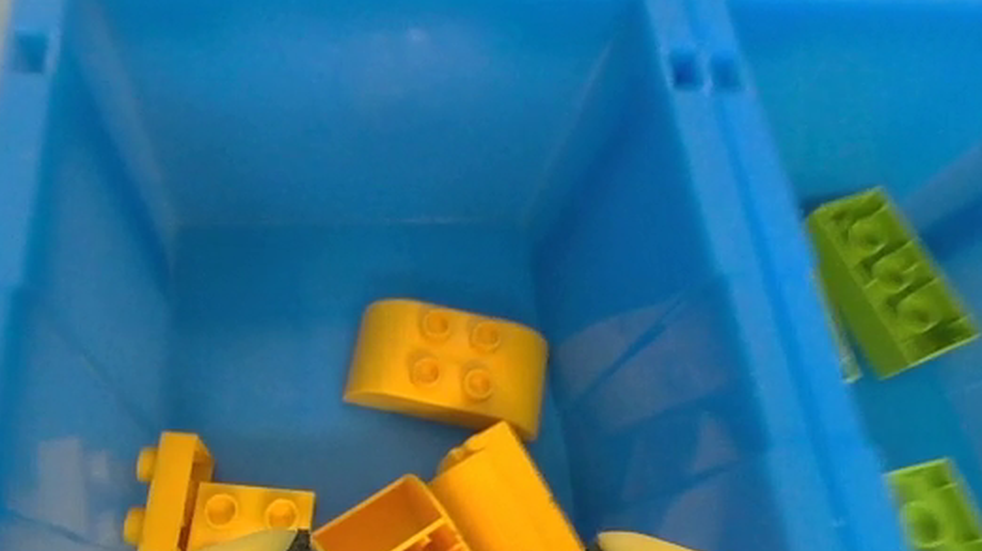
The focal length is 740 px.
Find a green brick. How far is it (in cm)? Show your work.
Pixel: (905, 316)
Opposite edges: (833, 202), (930, 357)
Apparent span = √((930 − 833)² + (357 − 202)²) = 183 px
Actual span ≈ 6.4 cm
Depth = focal length × actual span / apparent span = 740 × 6.4 / 183 = 25.9 cm
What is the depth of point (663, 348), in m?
0.17
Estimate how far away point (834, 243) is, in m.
0.27
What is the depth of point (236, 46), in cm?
18.3
